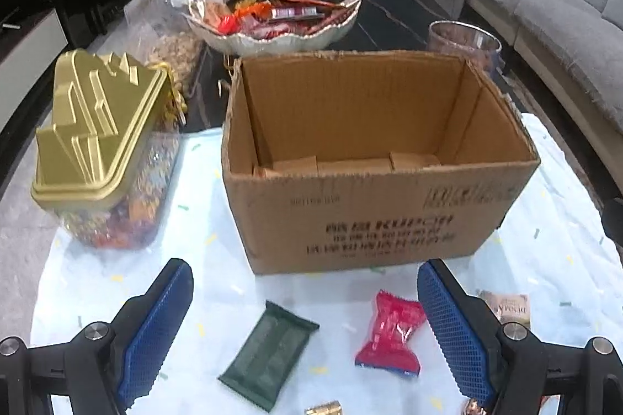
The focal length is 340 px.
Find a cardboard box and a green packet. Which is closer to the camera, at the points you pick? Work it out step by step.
Cardboard box: at (384, 157), depth ≈ 40.3 cm
Green packet: at (258, 373), depth ≈ 24.7 cm
Compare the depths: 24.7 < 40.3
Closer: green packet
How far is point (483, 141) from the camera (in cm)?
29.6
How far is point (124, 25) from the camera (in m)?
1.753
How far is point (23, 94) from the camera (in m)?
1.000
